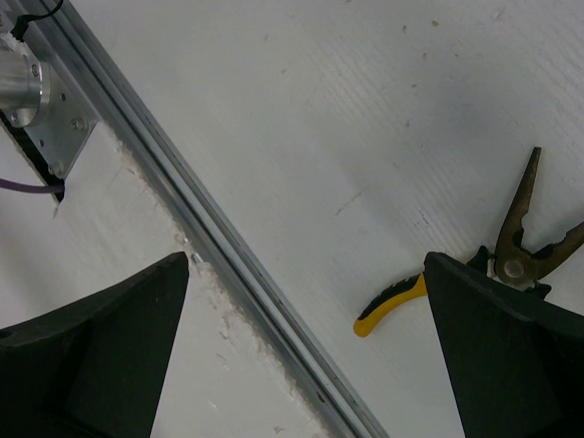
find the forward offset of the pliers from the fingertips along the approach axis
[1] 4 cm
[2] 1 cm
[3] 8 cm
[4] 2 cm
4
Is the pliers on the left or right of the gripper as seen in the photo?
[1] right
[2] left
1
